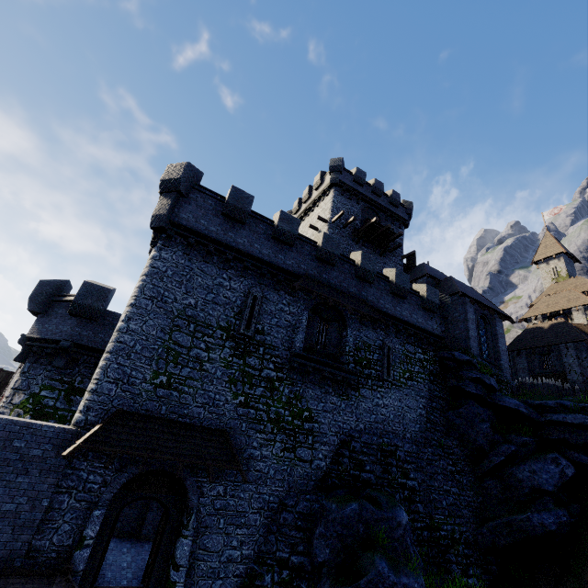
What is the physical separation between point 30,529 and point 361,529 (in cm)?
1133

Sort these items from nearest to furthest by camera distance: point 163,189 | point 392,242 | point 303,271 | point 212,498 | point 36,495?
point 36,495, point 212,498, point 163,189, point 303,271, point 392,242

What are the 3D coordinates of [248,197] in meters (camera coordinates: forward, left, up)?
(16.25, 2.51, 5.31)

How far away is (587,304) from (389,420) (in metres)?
29.5

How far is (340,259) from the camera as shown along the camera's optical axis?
1880cm

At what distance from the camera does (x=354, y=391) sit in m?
16.5

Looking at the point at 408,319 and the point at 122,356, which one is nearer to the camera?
the point at 122,356

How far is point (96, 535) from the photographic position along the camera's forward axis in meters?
9.73

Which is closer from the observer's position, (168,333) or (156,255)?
(168,333)

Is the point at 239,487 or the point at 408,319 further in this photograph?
the point at 408,319

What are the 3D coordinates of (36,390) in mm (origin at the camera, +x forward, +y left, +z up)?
(14320, 12553, -4721)

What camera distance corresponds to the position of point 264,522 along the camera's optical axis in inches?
485

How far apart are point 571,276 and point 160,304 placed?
50.7m

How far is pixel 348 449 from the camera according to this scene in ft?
49.4

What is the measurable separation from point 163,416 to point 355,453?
9.56m

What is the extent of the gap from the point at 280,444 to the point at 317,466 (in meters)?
2.24

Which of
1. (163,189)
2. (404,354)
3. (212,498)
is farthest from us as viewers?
(404,354)

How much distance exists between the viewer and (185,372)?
12727mm

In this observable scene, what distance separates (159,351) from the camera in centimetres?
1252

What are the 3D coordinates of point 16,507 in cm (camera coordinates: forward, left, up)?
(912, 859, -662)

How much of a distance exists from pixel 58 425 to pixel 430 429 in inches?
740

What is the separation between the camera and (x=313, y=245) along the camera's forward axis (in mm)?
18016

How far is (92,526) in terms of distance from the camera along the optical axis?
9.67m
